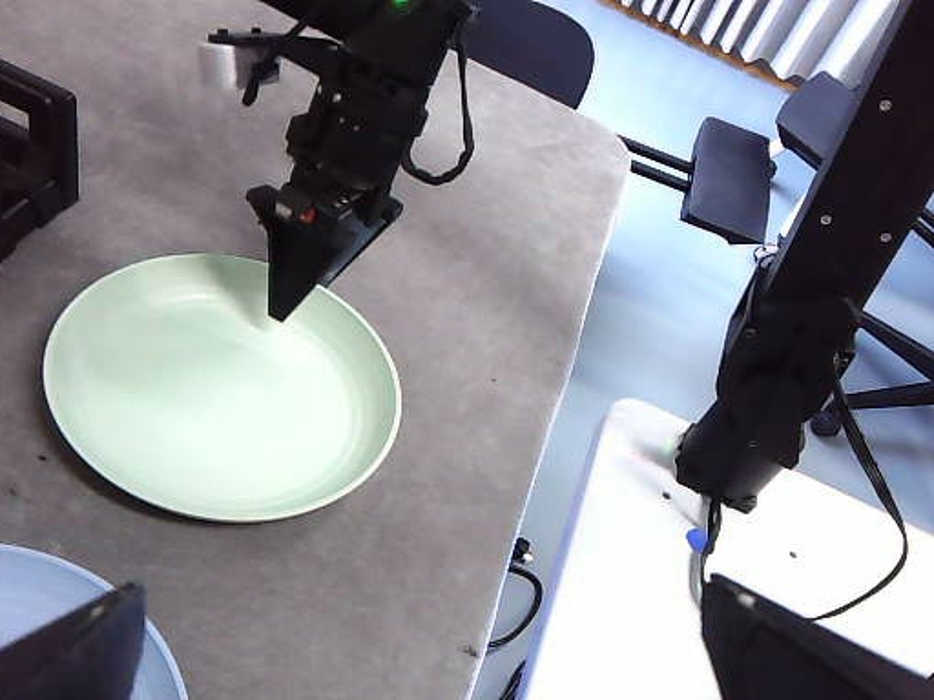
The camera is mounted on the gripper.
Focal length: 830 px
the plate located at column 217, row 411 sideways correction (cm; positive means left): 12.2
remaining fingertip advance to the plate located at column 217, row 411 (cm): 34.8
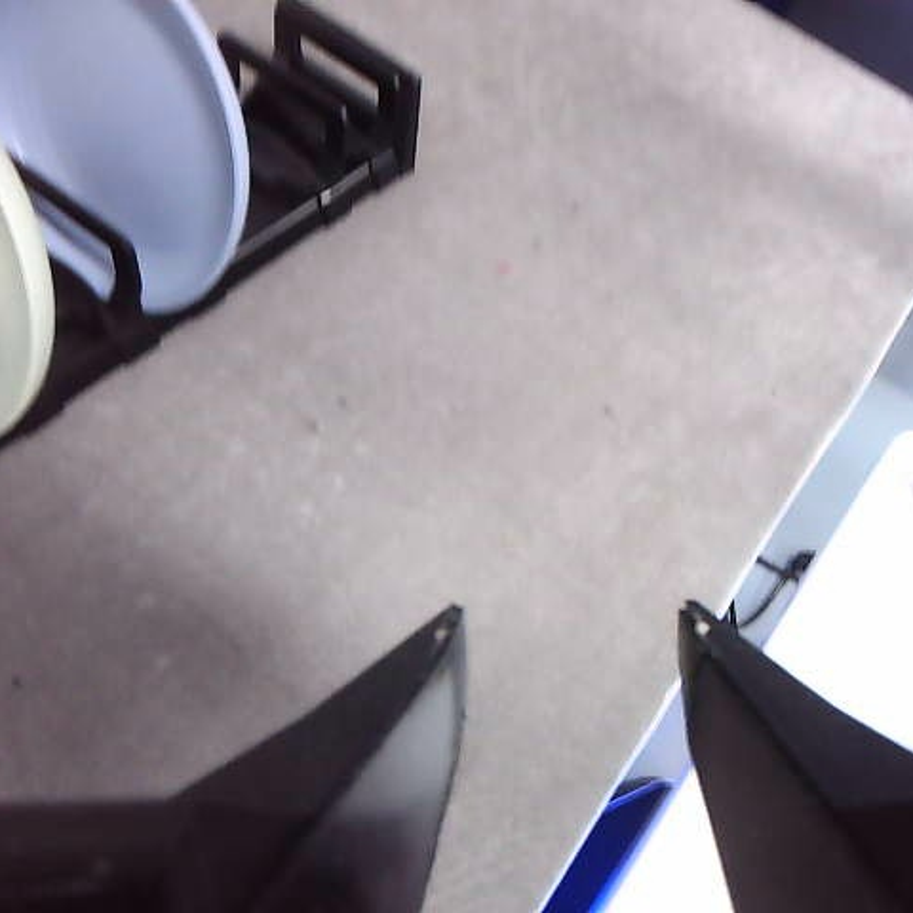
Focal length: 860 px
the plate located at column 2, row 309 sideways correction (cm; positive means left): 26.6
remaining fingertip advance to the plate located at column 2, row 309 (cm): 28.8
